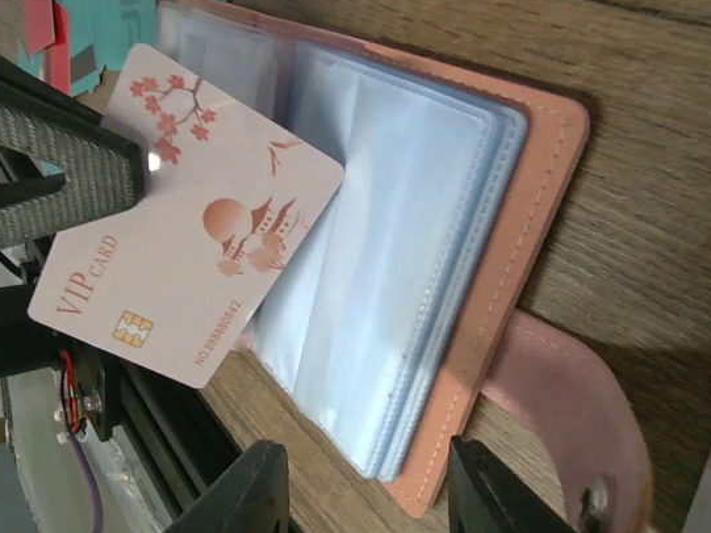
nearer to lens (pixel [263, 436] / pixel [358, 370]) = pixel [358, 370]
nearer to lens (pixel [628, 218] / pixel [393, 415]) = pixel [628, 218]
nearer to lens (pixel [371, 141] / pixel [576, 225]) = pixel [576, 225]
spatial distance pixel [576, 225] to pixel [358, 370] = 2.5 inches
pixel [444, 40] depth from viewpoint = 4.3 inches
